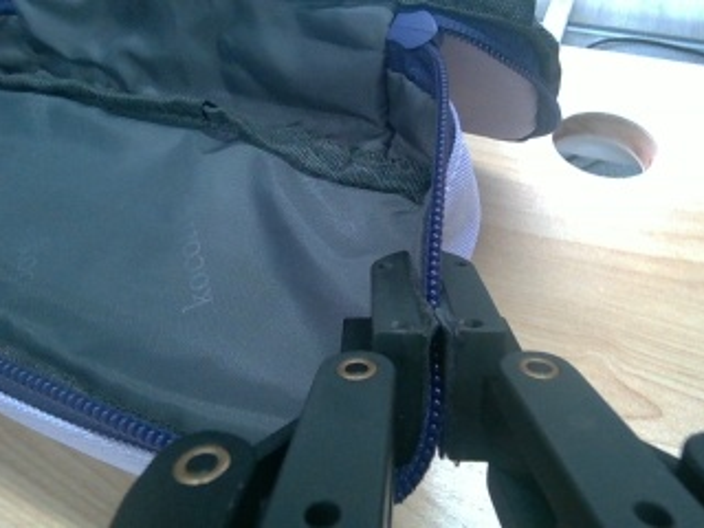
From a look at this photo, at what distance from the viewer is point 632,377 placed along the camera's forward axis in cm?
16.0

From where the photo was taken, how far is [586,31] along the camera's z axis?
1.37 meters

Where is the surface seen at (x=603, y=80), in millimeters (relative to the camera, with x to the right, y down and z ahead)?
(142, -103, 260)

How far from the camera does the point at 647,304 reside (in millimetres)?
176

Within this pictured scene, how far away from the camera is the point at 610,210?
0.20 metres

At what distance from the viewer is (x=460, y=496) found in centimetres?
14.4

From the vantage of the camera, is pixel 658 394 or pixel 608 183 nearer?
pixel 658 394

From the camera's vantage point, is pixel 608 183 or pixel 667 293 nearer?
pixel 667 293

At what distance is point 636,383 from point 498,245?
2.87 inches

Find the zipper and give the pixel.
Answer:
(443, 155)

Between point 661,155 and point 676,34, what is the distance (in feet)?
4.89

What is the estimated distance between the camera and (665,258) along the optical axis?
0.613 ft

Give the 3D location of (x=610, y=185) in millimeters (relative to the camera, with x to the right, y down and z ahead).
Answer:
(119, -36, 213)

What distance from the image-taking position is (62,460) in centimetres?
16.0

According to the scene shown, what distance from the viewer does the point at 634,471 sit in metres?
0.05

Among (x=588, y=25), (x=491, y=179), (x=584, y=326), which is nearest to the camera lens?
(x=584, y=326)

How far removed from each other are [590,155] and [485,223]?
77 millimetres

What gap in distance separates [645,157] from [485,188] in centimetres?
8.7
